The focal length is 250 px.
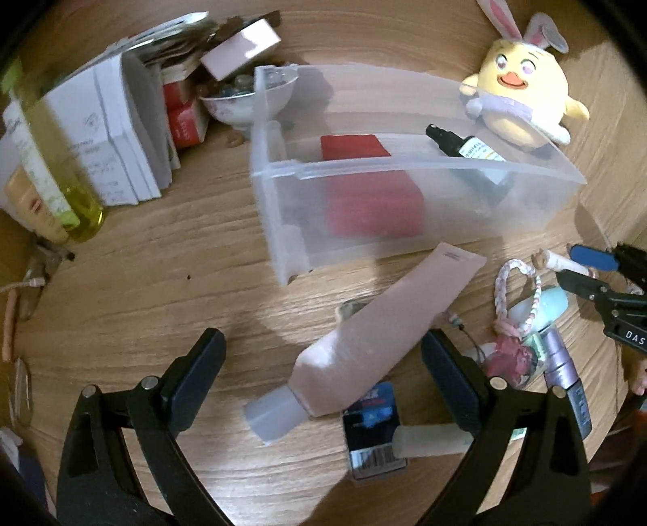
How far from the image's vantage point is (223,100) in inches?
7.02

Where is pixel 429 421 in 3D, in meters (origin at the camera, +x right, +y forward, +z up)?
(0.054, 0.098, -0.081)

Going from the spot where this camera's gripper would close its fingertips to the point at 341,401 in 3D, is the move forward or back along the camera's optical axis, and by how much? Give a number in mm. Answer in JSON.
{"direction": "back", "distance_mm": 40}

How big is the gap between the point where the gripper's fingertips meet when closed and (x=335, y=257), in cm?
3.8

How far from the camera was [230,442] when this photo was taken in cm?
9.1

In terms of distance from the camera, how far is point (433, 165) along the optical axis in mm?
85

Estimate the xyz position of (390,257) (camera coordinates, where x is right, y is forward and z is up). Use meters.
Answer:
(0.042, 0.152, 0.002)

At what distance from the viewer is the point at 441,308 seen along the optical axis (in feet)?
0.357

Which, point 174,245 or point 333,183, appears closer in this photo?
point 333,183

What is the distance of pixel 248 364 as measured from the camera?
0.375ft

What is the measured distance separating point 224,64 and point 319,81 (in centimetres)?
9.4

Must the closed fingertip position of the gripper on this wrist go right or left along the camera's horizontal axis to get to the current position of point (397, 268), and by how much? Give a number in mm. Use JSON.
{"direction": "right", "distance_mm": 46}

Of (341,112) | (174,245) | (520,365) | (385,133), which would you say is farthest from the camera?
(385,133)

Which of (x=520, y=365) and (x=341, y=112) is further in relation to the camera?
(x=341, y=112)

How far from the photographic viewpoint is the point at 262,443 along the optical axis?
9.3cm

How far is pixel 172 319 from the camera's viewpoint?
12.4 cm

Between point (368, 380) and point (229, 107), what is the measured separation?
0.787 feet

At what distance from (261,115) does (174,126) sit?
149 millimetres

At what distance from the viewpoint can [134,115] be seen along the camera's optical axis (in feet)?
0.369

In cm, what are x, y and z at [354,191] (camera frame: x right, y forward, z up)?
(1.2, 9.0, 2.6)

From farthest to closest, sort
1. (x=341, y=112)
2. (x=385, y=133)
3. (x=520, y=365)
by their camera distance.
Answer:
(x=385, y=133)
(x=341, y=112)
(x=520, y=365)

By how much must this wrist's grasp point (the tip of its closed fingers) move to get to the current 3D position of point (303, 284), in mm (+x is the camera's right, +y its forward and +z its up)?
(-11, 10, 22)

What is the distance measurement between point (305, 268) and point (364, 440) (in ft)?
0.314

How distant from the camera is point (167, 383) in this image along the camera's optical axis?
64 millimetres

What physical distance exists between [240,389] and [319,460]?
53 mm

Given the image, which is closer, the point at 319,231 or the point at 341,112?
the point at 319,231
